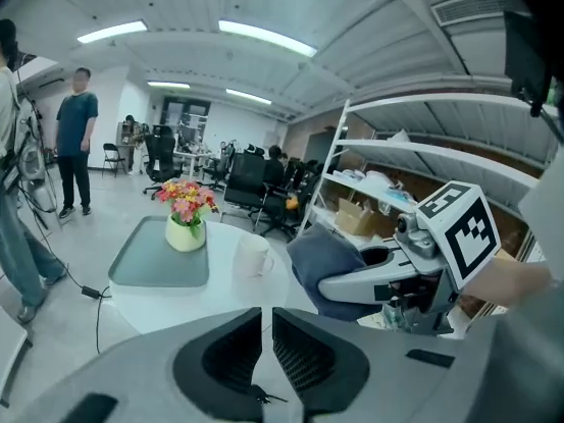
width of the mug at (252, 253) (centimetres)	9.0
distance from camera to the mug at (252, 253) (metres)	0.363
